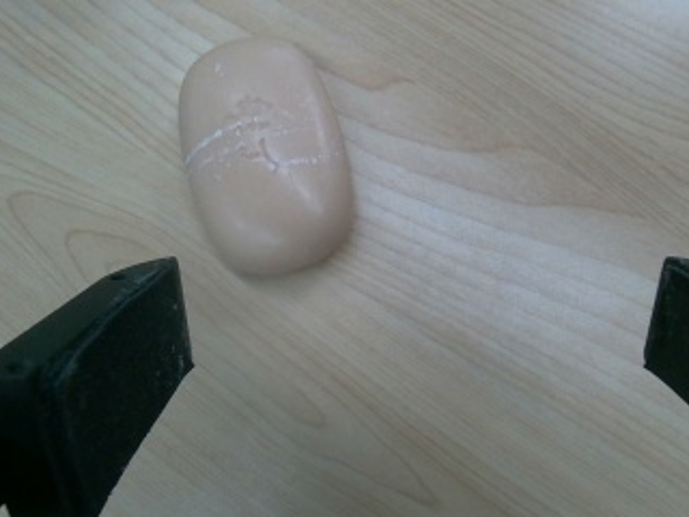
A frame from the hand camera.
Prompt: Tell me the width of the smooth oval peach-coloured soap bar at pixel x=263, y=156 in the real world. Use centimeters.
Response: 5.7 centimetres

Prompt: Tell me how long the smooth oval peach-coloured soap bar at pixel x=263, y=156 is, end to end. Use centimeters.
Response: 8.8 centimetres

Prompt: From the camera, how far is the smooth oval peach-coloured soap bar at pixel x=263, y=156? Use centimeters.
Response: 16.0 centimetres

